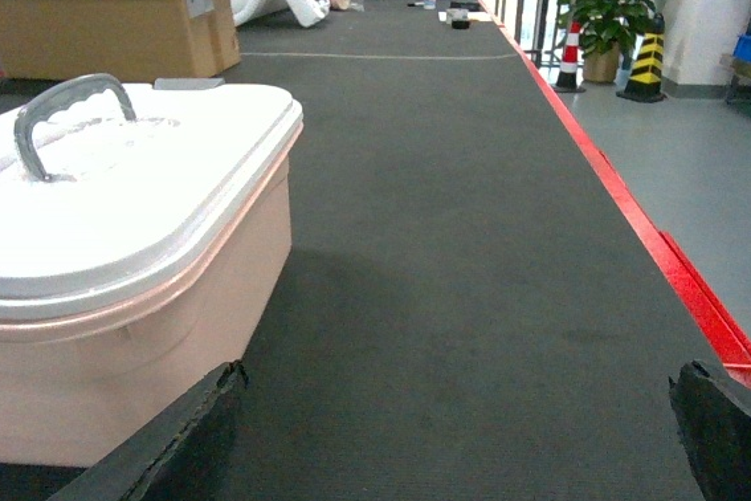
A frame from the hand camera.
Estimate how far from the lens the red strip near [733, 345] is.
roughly 17.4 in
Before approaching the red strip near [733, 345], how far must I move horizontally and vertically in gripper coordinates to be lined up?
right: 10.2 in and down: 8.5 in
